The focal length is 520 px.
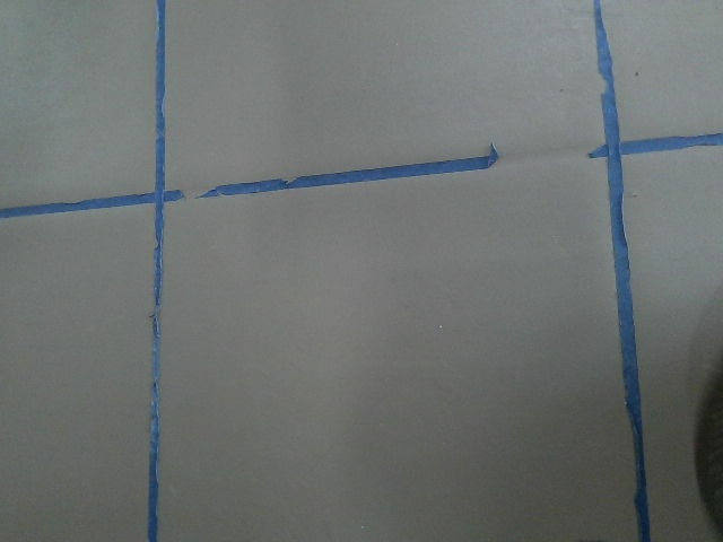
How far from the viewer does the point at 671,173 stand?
0.387m

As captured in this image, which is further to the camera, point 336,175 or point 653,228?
point 336,175

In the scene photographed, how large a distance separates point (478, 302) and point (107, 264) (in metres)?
0.349

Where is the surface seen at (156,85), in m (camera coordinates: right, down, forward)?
(-0.202, -0.180, 0.510)

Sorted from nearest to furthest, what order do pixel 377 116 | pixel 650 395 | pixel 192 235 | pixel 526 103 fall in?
1. pixel 650 395
2. pixel 526 103
3. pixel 377 116
4. pixel 192 235

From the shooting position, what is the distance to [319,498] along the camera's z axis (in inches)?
16.80

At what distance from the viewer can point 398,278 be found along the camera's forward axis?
43.0 centimetres

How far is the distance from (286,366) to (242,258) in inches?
4.11

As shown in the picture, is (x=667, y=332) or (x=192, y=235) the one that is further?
(x=192, y=235)

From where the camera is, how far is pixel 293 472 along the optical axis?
434 millimetres

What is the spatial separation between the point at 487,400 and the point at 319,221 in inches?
7.94

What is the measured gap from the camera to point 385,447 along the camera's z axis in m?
0.418

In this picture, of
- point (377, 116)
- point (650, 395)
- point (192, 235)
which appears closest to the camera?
point (650, 395)

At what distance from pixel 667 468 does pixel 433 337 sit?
187mm

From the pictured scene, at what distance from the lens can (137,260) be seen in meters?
0.494

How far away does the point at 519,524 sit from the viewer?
0.387 metres

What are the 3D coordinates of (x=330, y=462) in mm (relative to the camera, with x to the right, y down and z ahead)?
(-27, 158, 428)

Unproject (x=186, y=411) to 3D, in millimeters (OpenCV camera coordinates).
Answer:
(-156, 127, 464)

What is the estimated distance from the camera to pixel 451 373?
41.1cm

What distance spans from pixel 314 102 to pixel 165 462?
0.347 meters

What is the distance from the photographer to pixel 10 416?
51.1cm

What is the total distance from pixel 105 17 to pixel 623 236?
1.754ft

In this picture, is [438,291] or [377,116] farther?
[377,116]
